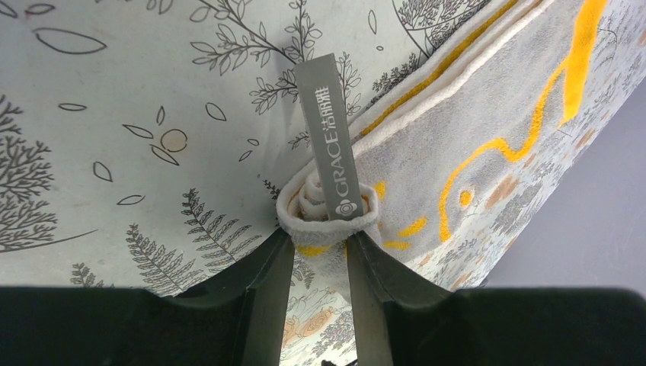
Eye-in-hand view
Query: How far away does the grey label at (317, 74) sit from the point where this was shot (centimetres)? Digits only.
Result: 10
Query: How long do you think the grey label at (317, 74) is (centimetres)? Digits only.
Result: 6
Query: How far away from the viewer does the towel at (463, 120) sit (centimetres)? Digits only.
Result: 16
